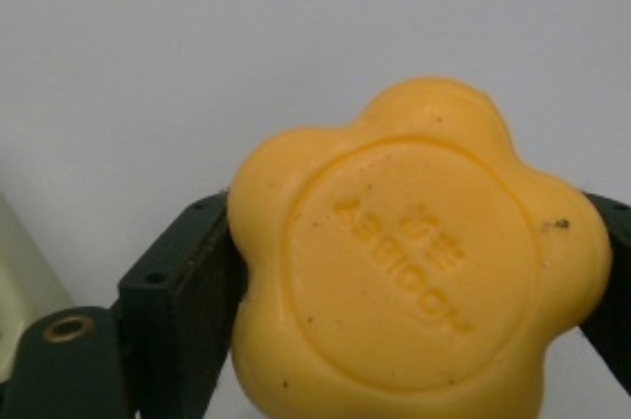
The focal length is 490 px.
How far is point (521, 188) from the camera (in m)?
0.074
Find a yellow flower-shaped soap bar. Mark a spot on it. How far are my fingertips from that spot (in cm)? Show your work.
Where the fingertips would meet: at (393, 228), depth ≈ 11.4 cm
Yellow flower-shaped soap bar: at (427, 251), depth ≈ 7.1 cm
Ahead = object depth - fingertip depth = 7.1 - 11.4 = -4.3 cm
Right of the fingertips ≈ 0.1 cm
Down from the fingertips ≈ 0.0 cm
Total distance = √(ahead² + right² + down²) = √((-4.3)² + 0.1² + 0.0²) = 4.3 cm
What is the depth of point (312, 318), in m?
0.071
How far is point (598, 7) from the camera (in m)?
0.233
